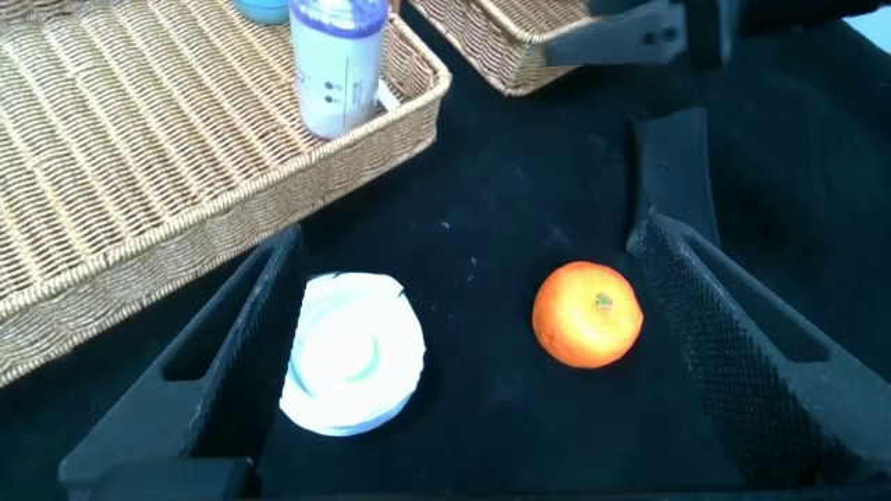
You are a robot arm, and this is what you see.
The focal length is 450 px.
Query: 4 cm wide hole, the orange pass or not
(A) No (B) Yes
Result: A
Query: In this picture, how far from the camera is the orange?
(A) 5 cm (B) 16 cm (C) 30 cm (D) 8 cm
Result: C
